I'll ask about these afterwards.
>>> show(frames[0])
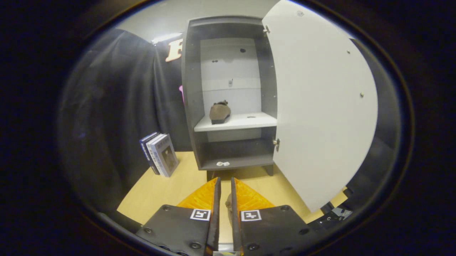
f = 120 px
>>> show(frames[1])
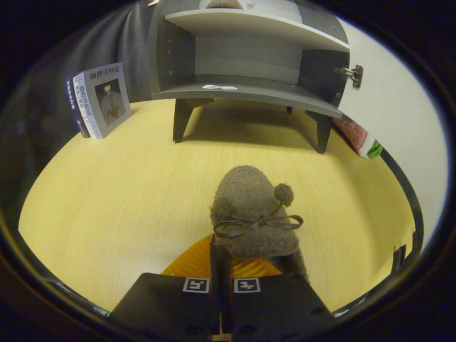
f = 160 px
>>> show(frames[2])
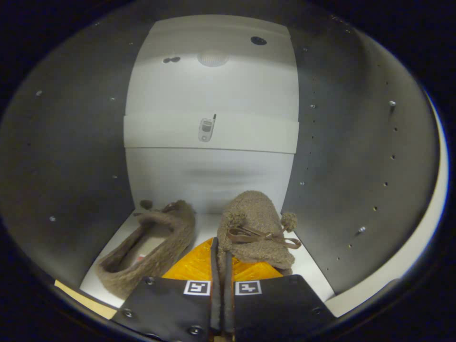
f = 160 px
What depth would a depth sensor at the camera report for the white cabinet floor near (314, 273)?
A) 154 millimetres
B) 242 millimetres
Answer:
A
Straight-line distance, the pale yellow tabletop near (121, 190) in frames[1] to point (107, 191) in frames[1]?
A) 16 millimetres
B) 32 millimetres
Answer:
B
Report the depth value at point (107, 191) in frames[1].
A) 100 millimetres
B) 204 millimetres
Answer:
B
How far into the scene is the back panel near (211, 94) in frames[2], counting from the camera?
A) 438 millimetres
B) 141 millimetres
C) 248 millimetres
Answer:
C
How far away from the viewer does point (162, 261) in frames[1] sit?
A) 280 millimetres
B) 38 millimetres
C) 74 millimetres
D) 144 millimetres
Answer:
D
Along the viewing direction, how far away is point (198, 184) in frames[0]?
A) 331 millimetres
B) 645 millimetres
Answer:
A
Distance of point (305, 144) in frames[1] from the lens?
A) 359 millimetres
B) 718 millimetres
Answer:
A
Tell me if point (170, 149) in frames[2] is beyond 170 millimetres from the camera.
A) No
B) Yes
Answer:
B
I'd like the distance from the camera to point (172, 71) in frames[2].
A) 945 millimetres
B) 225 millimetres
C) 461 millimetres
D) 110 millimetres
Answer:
B
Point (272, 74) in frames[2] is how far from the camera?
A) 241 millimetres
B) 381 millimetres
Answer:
A
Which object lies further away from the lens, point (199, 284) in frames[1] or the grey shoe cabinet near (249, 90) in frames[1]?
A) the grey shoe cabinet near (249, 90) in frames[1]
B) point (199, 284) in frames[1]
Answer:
A
